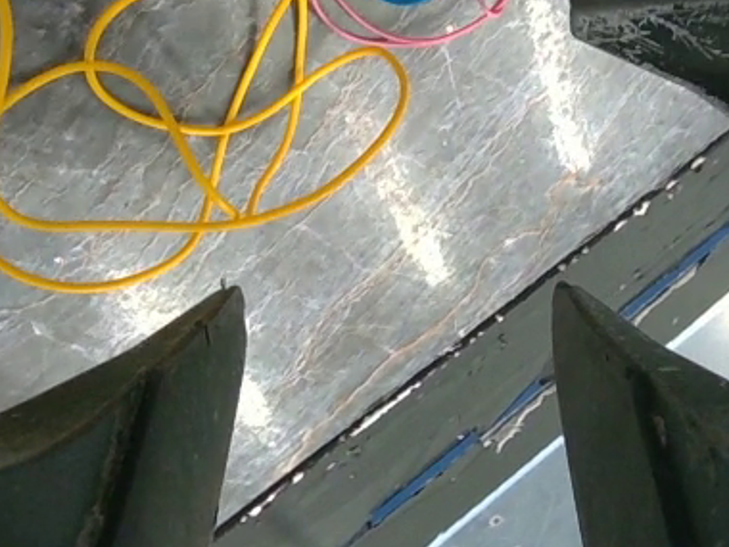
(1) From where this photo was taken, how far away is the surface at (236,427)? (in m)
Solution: 0.251
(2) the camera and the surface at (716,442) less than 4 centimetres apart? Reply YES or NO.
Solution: NO
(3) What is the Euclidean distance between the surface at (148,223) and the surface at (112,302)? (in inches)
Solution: 1.3
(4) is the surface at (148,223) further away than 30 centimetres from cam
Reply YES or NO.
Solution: NO
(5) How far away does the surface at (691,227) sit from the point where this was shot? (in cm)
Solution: 32.9
